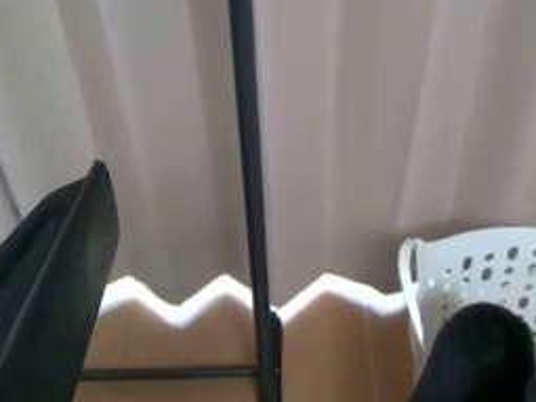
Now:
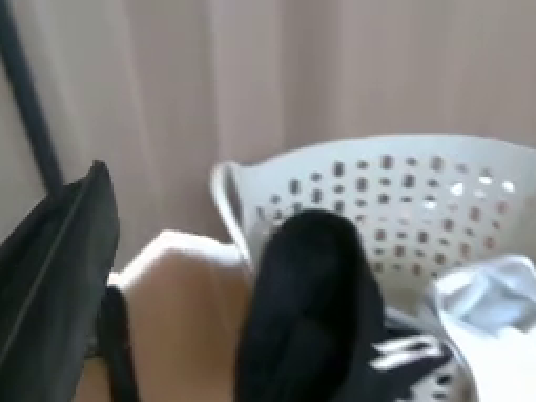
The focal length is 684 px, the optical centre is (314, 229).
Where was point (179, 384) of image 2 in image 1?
out of view
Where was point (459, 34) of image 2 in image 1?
out of view
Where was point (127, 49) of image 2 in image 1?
[332, 105]
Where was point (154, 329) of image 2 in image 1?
[304, 362]
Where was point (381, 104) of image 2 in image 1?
out of view
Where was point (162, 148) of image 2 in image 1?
[343, 195]
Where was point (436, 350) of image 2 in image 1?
out of view
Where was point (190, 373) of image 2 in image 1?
out of view
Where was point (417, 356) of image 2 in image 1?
out of view
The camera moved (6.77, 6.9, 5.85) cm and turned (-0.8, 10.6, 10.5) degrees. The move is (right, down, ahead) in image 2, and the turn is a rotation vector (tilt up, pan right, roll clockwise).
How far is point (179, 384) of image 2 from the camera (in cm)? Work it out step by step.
Same point in image 1: out of view, so can't triangulate
Depth ≈ 104.1 cm
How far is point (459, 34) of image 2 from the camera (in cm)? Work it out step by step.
Same point in image 1: out of view, so can't triangulate
Depth ≈ 108.9 cm
